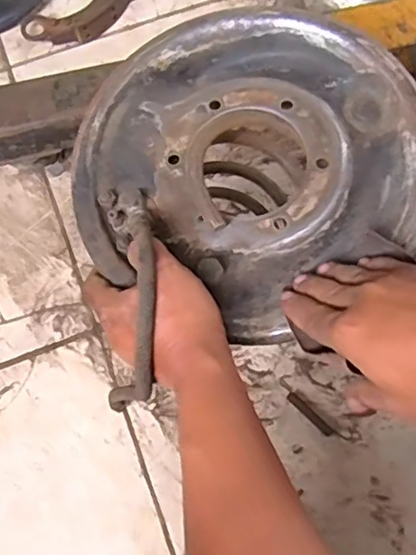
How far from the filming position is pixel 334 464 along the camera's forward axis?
687 mm

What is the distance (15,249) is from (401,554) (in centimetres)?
55.4

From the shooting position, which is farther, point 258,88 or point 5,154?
point 5,154

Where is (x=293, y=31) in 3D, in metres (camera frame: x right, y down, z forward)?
(0.069, -0.199, 0.480)

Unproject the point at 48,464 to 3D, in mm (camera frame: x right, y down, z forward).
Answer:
(-177, 206, 676)

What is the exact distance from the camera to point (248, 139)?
1.692 feet

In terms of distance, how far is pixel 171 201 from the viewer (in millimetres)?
462

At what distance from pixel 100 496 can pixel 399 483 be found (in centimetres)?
32.1

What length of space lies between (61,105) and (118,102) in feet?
0.531

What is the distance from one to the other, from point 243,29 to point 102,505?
0.504 metres

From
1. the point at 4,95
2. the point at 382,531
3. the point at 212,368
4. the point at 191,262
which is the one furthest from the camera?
the point at 382,531

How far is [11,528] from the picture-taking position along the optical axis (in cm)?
65.6

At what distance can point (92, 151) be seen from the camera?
471 millimetres

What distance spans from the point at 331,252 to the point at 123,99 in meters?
0.207

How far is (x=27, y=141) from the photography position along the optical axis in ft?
2.103

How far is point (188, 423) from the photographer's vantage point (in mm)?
347

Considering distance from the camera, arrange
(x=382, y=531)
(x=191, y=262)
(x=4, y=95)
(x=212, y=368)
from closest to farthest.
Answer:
(x=212, y=368), (x=191, y=262), (x=4, y=95), (x=382, y=531)

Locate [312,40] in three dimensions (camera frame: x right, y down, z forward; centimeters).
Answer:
(8.4, -19.1, 47.9)

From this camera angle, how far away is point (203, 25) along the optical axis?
1.593 ft

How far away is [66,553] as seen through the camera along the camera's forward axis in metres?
0.653

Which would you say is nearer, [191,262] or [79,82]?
[191,262]

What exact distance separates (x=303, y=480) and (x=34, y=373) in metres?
0.323
